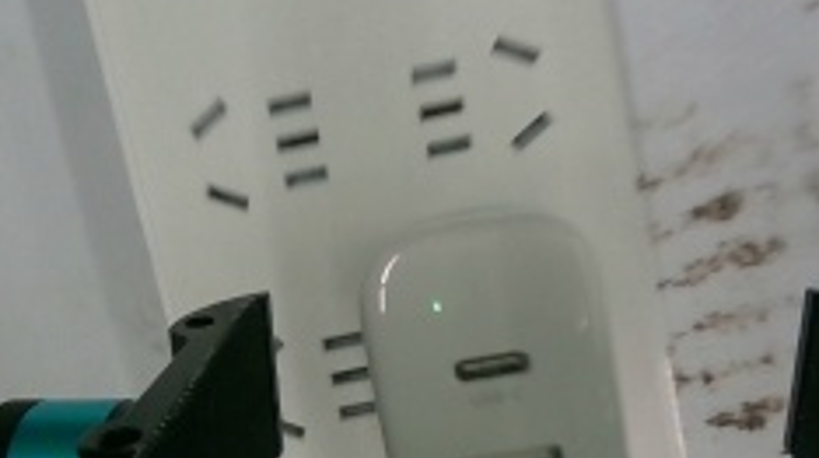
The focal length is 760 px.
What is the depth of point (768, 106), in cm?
15.4
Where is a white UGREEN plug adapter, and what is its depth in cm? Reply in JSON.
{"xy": [484, 305], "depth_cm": 13.2}
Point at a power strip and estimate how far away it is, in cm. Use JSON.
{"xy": [355, 40], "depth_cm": 12.7}
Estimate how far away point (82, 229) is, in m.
0.161
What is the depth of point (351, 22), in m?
0.127
